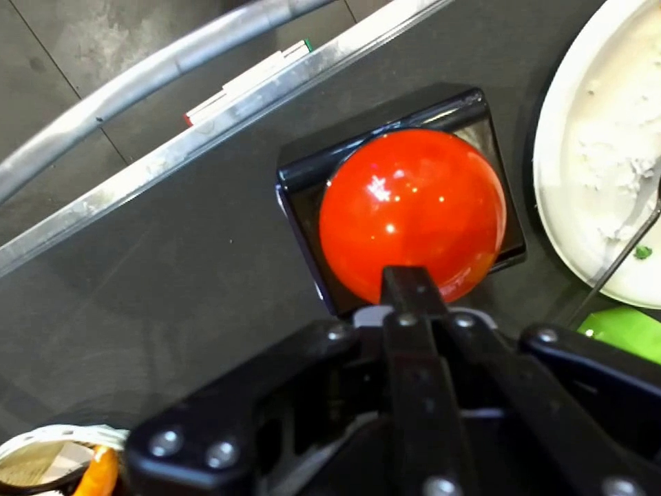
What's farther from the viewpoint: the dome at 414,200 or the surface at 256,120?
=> surface at 256,120
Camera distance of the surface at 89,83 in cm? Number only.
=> 109
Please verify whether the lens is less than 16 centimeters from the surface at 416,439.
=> Yes
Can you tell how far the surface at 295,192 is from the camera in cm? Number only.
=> 24
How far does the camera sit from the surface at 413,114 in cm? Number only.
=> 24
